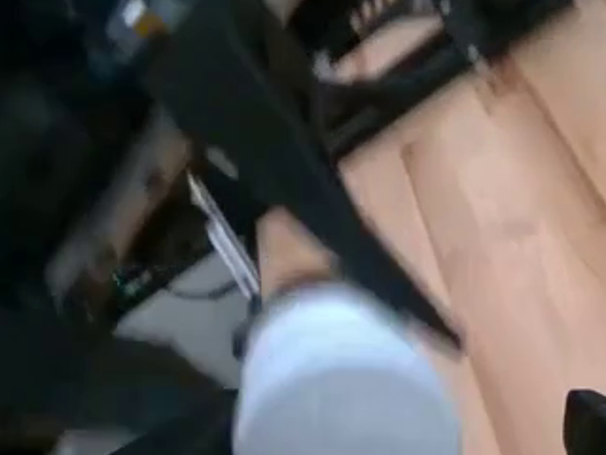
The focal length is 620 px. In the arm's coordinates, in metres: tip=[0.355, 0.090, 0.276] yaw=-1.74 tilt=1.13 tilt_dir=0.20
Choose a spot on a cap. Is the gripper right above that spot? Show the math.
Cap: pixel (345, 418)
Where the gripper would land: (414, 411)
Gap right in the image ≈ 0.004 m
Gap up in the image ≈ -0.012 m
Image right, in the arm's axes = (cos(yaw), sin(yaw)) = (cos(-1.74), sin(-1.74)) = (-0.168, -0.986)
Image up, in the arm's axes = (-sin(yaw), cos(yaw)) = (0.986, -0.168)
Move = gap right × image right + gap up × image up = 0.004 × (-0.168, -0.986) + (-0.012) × (0.986, -0.168) = (-0.013, -0.002) m
Target = tip + move = (0.355, 0.090) + (-0.013, -0.002) = (0.342, 0.088) m
Distance to move = √((-0.013)² + (-0.002)²) = 0.013 m
Lined up (within 0.02 m)? 0.013 < 0.02, so yes
